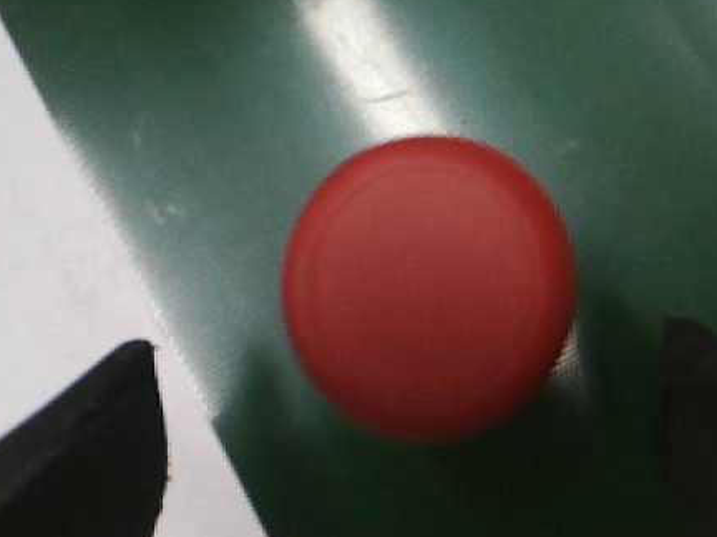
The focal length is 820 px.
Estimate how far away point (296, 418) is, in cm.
17.3
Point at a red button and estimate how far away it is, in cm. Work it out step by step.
Position in the image: (430, 274)
Endpoints: (429, 138), (429, 440)
Apparent size = 440 − 138 = 302 px
Actual size ≈ 4.0 cm
Depth = focal length × actual size / apparent size = 820 × 4.0 / 302 = 10.9 cm
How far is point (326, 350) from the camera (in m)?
0.109
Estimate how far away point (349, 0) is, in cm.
18.7
